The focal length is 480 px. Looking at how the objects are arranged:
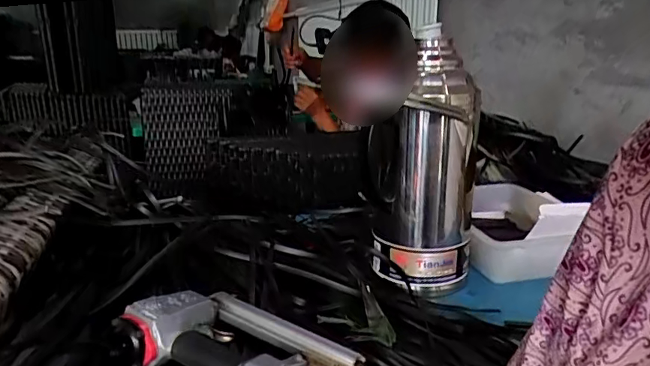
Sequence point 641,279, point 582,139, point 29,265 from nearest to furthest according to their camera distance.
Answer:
point 641,279
point 29,265
point 582,139

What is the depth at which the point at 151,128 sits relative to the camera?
1.626m

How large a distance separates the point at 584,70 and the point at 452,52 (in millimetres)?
768

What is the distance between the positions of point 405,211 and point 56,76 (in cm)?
229.4

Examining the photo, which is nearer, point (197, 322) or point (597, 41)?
point (197, 322)

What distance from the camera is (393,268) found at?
0.717m

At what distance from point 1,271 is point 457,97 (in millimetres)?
570

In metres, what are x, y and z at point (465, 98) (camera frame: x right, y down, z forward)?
(0.187, -0.112, 0.644)

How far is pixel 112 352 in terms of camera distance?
519mm

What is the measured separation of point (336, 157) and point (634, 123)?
692mm

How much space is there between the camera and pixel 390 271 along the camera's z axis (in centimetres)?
72.2

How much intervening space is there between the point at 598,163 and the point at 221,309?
1006 millimetres

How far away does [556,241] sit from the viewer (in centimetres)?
72.5

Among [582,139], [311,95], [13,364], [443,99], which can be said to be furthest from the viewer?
[311,95]

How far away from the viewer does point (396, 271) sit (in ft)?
2.348

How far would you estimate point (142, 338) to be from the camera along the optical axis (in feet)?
1.638

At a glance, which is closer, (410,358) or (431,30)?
(410,358)

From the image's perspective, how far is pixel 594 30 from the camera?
1217 mm

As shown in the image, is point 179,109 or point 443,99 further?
point 179,109

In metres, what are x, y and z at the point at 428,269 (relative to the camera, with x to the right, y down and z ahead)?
(0.150, 0.125, 0.699)

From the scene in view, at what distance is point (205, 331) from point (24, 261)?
222 millimetres

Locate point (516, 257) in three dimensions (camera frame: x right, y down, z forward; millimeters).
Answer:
(289, 113, 733)

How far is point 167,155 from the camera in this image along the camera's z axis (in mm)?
1607
